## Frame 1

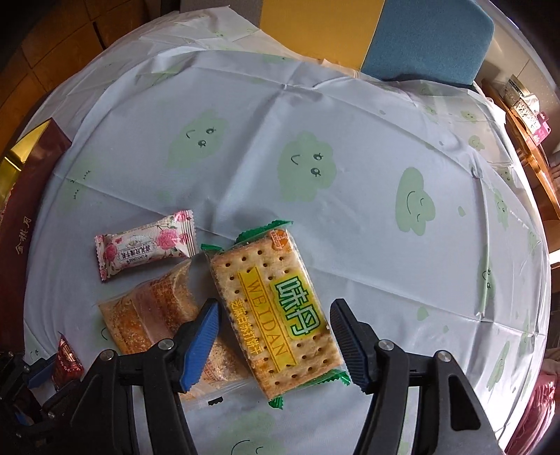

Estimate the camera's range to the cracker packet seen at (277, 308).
0.109 m

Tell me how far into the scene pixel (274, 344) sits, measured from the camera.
0.103 m

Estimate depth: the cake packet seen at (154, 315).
0.098 m

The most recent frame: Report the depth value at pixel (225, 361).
0.105 m

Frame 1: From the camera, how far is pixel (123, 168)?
0.142 m

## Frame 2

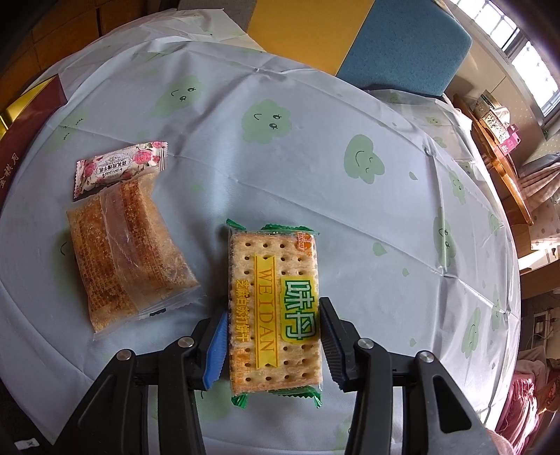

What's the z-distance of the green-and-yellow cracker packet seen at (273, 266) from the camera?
0.110 m

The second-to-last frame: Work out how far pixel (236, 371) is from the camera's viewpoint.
0.106 m

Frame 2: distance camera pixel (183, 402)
0.047 m

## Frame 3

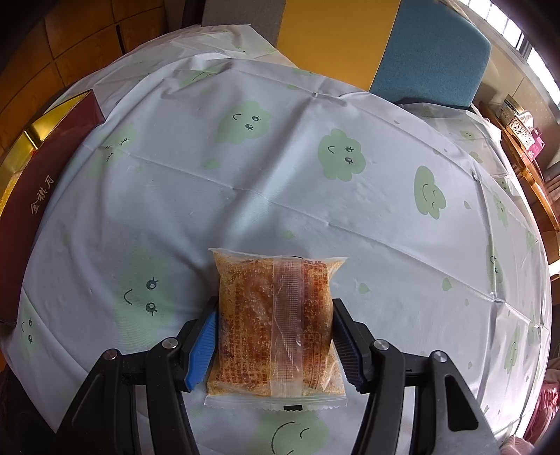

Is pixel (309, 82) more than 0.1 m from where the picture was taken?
Yes

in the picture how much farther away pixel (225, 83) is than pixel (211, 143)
0.033 m

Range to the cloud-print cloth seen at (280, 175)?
0.154 m

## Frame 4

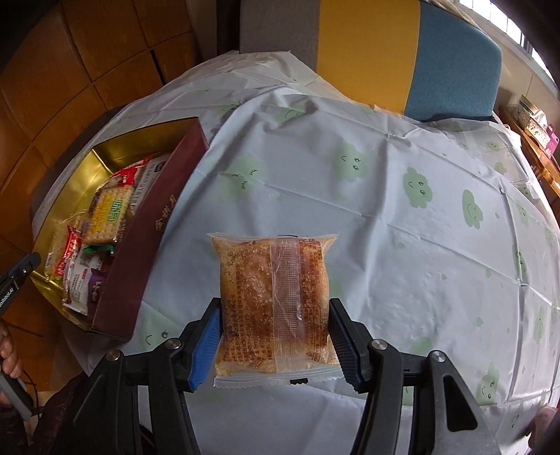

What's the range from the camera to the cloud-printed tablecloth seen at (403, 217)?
0.203 m

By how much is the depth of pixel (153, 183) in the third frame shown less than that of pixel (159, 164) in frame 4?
0.110 m

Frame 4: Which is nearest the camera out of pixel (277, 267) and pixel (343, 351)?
Pixel (343, 351)

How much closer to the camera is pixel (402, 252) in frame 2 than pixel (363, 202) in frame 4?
0.054 m

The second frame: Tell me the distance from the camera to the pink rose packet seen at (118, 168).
0.113 m

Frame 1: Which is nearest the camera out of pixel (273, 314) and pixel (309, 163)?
Pixel (273, 314)

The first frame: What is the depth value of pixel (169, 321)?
0.098 m

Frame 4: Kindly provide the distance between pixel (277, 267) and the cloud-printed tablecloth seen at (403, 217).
0.172 m

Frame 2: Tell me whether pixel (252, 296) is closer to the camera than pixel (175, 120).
Yes

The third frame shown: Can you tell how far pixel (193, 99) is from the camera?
0.183 m

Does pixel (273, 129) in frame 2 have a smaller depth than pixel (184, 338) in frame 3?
No

